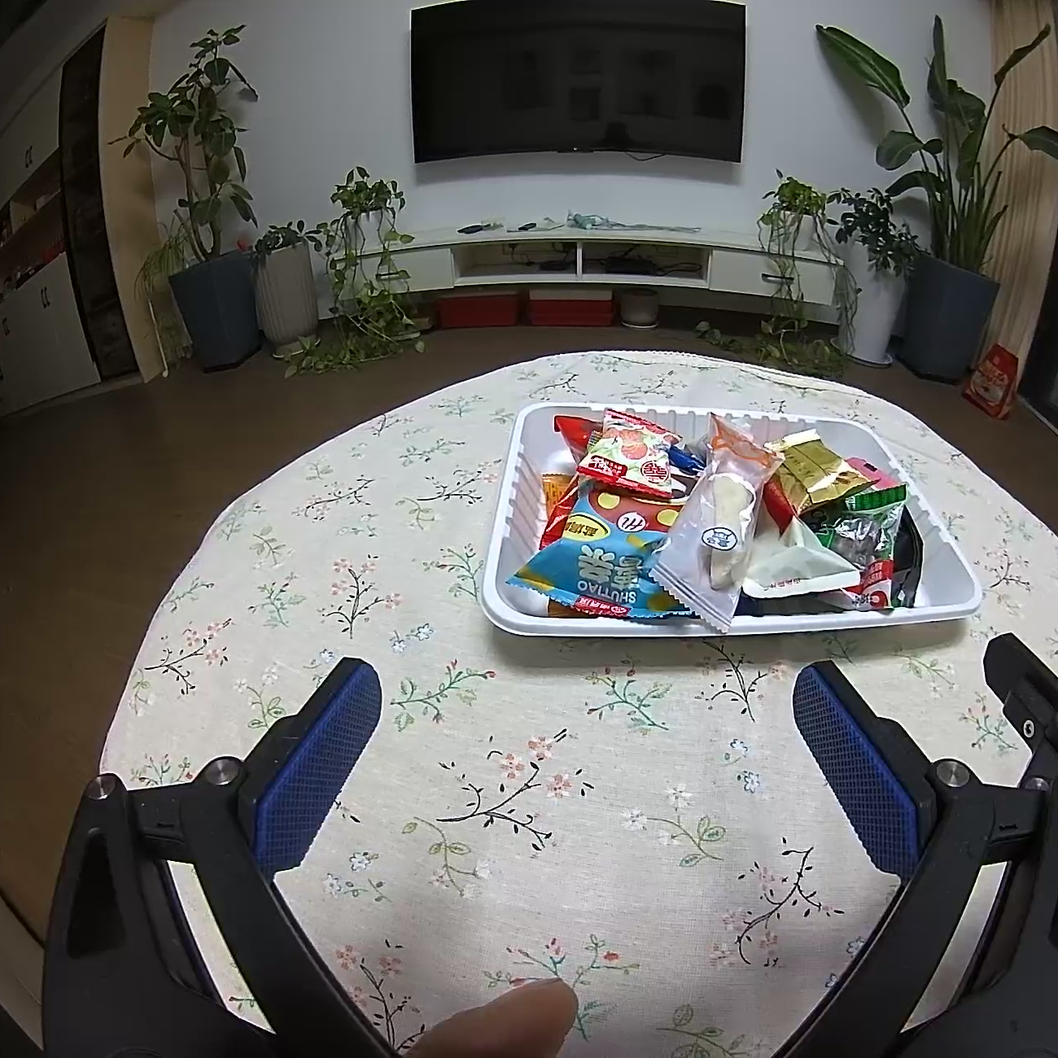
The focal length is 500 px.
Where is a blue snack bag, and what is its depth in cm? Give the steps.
Position in the image: (594, 570)
Edge pixels: (594, 615), (623, 492)
Size in pixels = sqrt((623 - 594)^2 + (615 - 492)^2) = 126 px
Actual size: about 5.6 cm
Distance = focal length * actual size / size in pixels = 500 * 5.6 / 126 = 22.2 cm
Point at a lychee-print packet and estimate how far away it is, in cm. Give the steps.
Position in the image: (631, 453)
Edge pixels: (593, 439), (669, 466)
Size in pixels = sqrt((669 - 593)^2 + (466 - 439)^2) = 81 px
Actual size: about 3.8 cm
Distance = focal length * actual size / size in pixels = 500 * 3.8 / 81 = 23.5 cm
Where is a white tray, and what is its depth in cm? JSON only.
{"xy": [947, 589], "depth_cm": 23.7}
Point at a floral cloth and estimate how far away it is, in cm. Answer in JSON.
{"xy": [617, 817], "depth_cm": 16.8}
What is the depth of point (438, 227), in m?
1.812
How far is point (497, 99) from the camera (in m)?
1.448
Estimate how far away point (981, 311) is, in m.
1.484
